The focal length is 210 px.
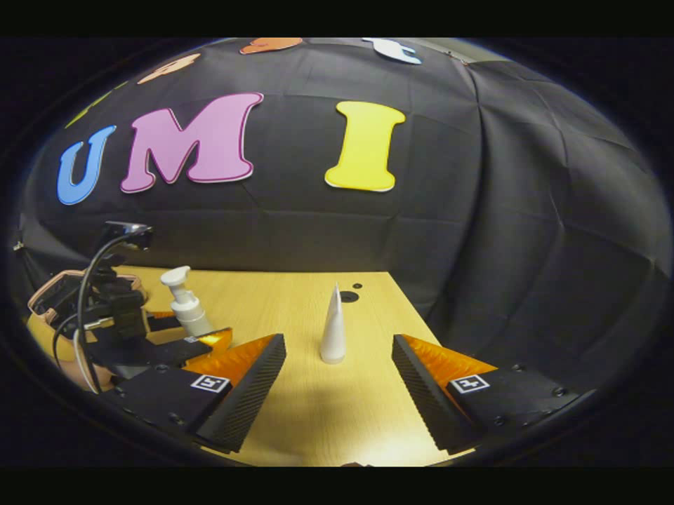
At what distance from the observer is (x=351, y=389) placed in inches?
8.41

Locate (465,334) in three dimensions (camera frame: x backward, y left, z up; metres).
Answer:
(-0.537, -0.419, -0.288)

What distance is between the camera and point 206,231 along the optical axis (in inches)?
17.50

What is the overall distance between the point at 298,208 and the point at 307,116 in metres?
0.240

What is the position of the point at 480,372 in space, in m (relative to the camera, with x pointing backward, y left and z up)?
(-0.069, -0.074, -0.066)

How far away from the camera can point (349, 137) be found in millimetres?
376

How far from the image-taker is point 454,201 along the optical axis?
49.0cm

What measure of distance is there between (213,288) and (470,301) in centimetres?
71.5

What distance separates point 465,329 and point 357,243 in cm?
46.9

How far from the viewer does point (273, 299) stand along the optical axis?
0.409 m

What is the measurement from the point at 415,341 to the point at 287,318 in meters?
0.279

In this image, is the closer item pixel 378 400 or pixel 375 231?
pixel 378 400

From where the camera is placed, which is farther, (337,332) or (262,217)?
(262,217)

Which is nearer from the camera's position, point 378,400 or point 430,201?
point 378,400

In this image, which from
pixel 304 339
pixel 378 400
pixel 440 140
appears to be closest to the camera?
pixel 378 400

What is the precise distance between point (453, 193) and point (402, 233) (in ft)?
0.640

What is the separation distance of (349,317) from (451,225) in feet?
1.328

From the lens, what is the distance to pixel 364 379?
231mm

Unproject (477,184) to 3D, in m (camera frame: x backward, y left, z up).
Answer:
(-0.467, -0.394, 0.230)

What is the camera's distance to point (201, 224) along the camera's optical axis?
432 mm

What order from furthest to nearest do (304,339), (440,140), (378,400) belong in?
(440,140) > (304,339) > (378,400)

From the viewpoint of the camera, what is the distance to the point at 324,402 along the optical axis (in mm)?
191

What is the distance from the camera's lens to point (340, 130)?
36.4 centimetres
